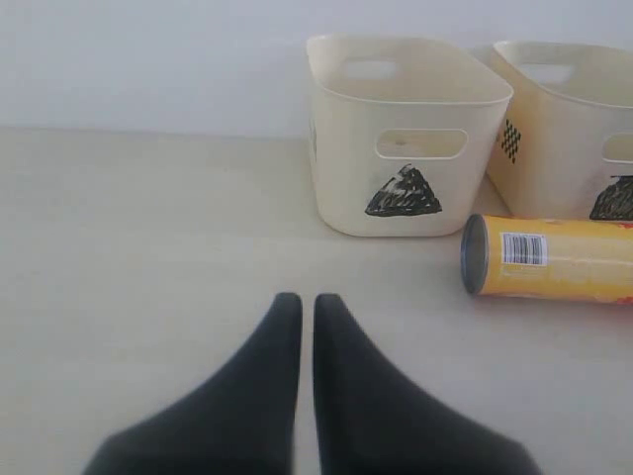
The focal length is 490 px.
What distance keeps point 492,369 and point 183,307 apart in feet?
0.79

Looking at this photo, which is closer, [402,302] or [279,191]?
[402,302]

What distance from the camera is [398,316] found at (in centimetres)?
39.5

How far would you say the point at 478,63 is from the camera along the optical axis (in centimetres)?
53.0

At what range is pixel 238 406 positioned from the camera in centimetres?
6.7

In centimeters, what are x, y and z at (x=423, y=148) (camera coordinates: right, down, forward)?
(11.5, -7.0, 51.2)

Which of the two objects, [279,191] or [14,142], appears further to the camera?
[14,142]

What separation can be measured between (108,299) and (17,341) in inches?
2.66

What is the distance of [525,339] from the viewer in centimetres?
37.9

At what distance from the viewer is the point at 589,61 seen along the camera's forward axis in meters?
0.64

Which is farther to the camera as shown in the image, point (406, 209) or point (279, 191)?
point (279, 191)

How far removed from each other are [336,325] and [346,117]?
33.3 cm

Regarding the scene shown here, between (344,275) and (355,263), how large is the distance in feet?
0.07

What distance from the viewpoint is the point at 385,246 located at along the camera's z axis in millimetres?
480

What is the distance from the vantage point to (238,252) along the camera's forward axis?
45.9 centimetres

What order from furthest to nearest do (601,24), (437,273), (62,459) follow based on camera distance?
(601,24), (437,273), (62,459)

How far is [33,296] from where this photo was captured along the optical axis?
39.9cm

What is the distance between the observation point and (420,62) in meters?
0.63

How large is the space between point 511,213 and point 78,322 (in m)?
0.45

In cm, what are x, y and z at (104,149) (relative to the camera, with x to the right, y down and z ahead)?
(-27.5, -8.6, 64.2)

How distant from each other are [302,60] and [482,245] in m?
0.38

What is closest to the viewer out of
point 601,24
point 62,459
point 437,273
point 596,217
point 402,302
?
point 62,459

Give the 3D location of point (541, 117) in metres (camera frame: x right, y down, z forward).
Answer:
(0.224, -0.097, 0.485)
